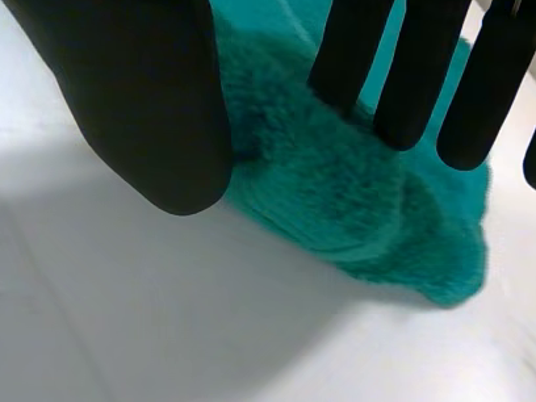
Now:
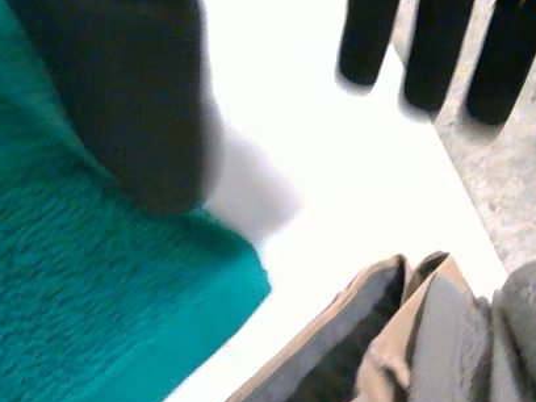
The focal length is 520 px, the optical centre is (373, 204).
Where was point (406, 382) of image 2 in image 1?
out of view
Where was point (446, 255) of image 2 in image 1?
out of view
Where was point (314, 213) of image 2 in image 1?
out of view
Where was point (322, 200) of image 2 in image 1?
out of view
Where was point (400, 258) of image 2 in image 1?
out of view
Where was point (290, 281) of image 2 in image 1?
out of view
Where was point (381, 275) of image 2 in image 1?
out of view
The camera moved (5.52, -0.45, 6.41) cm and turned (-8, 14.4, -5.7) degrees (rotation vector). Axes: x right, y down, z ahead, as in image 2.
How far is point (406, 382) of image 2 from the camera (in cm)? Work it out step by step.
Match in image 1: out of view, so can't triangulate
Estimated depth ≈ 16.5 cm
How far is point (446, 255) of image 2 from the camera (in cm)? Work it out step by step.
Match in image 1: out of view, so can't triangulate
Estimated depth ≈ 27.1 cm
